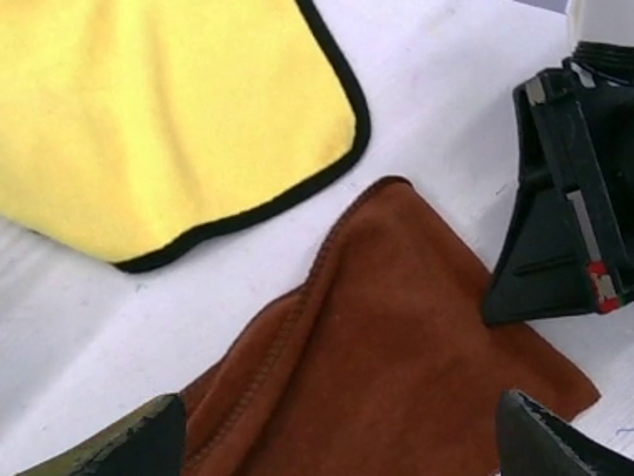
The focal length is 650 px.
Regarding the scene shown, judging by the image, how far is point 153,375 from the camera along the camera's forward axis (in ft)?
1.166

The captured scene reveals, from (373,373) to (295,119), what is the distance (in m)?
0.155

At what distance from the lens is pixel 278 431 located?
0.319 m

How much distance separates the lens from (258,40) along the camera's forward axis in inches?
15.84

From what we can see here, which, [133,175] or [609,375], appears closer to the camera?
[609,375]

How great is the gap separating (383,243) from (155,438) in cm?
21.8

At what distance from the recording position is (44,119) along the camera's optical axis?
0.397m

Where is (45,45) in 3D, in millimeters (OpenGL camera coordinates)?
(-163, 115, -418)

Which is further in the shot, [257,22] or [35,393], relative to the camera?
[257,22]

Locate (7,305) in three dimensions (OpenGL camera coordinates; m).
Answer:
(-0.175, -0.039, -0.383)

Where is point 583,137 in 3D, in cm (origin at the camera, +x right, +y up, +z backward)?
(9.9, 3.8, -23.7)

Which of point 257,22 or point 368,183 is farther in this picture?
point 257,22

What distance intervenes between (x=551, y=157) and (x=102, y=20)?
298mm

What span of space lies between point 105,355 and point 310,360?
0.392ft

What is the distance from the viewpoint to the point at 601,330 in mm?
320

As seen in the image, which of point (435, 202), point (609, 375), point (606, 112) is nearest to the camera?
point (606, 112)

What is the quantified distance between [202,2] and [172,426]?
335mm

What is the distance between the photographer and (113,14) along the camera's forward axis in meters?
0.422

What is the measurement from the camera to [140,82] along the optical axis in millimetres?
405

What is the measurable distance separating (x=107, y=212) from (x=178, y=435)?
25.3 cm

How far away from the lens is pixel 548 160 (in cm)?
24.9

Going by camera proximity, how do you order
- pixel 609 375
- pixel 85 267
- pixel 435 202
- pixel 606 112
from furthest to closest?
pixel 85 267
pixel 435 202
pixel 609 375
pixel 606 112

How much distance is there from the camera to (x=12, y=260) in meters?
0.391
